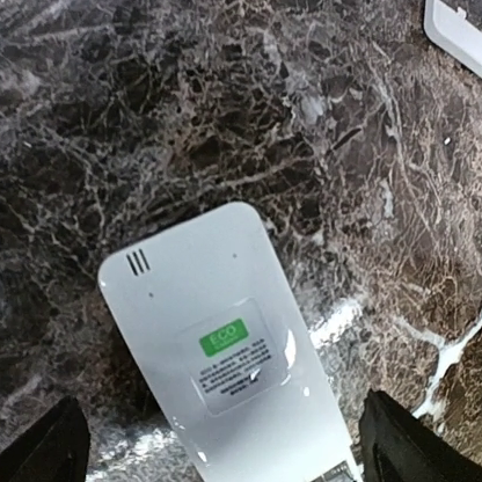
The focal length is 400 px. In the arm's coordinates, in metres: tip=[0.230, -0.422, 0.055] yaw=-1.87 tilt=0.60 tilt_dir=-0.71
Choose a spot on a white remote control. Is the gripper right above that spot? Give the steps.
White remote control: pixel (224, 351)
Where the gripper would land: (205, 390)
Gap right in the image ≈ 0.006 m
Gap up in the image ≈ 0.012 m
Image right, in the arm's axes = (cos(yaw), sin(yaw)) = (cos(-1.87), sin(-1.87)) = (-0.295, -0.956)
Image up, in the arm's axes = (-sin(yaw), cos(yaw)) = (0.956, -0.295)
Move = gap right * image right + gap up * image up = 0.006 * (-0.295, -0.956) + 0.012 * (0.956, -0.295) = (0.010, -0.009) m
Goal = tip + move = (0.230, -0.422) + (0.010, -0.009) = (0.240, -0.431) m
Length of the move = sqrt(0.010^2 + (-0.009)^2) = 0.013 m
Lined up (within 0.02 m)? 0.013 < 0.02, so yes
